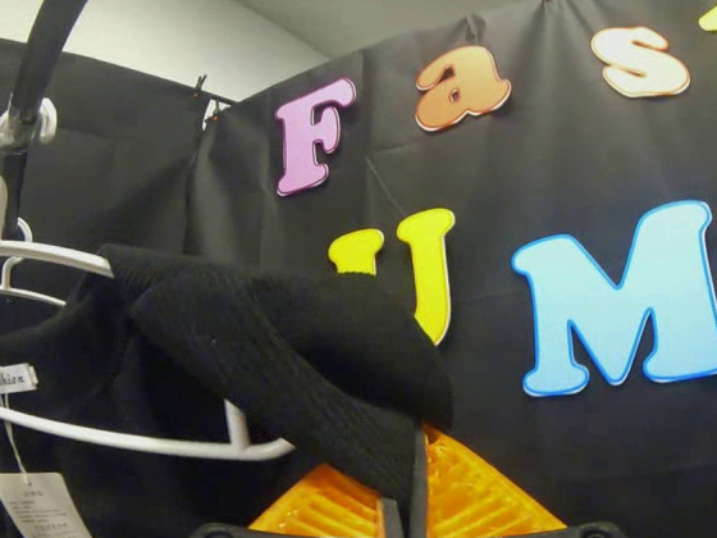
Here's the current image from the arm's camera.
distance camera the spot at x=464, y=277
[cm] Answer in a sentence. The range from the camera to the spot at x=464, y=277 is 70.7cm.
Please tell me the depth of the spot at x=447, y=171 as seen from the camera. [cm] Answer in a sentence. The spot at x=447, y=171 sits 77.7cm from the camera.
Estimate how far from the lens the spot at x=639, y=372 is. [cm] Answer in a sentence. As far as I can tell, the spot at x=639, y=372 is 49.6cm from the camera.
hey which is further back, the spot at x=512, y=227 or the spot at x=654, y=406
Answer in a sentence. Of the pair the spot at x=512, y=227 and the spot at x=654, y=406, the one farther out is the spot at x=512, y=227.
